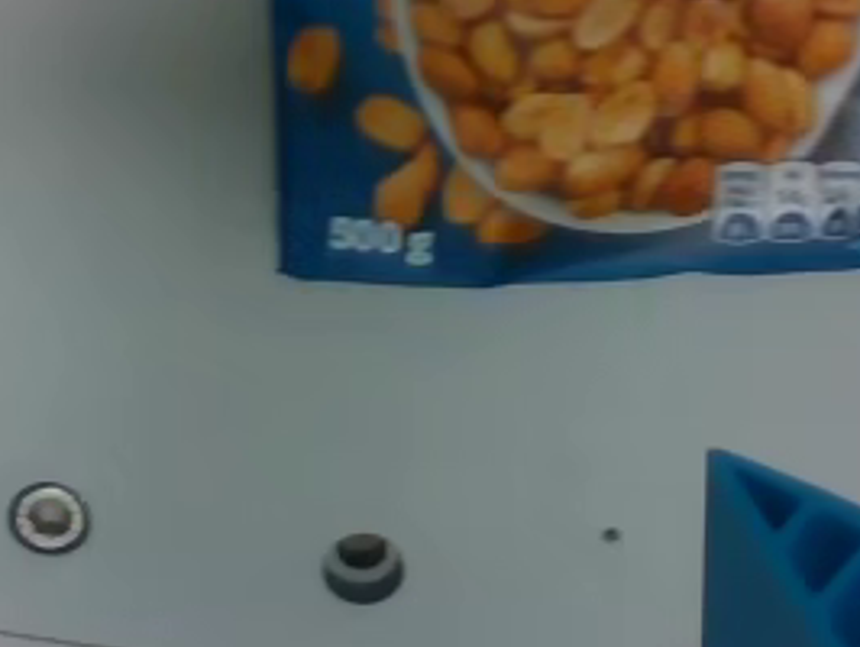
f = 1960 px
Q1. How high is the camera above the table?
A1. 38.6 cm

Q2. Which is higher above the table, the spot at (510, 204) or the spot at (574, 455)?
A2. the spot at (510, 204)

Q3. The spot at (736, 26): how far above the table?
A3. 2.6 cm

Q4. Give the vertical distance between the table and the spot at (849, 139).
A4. 2.8 cm

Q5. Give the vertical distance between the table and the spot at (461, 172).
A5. 2.0 cm

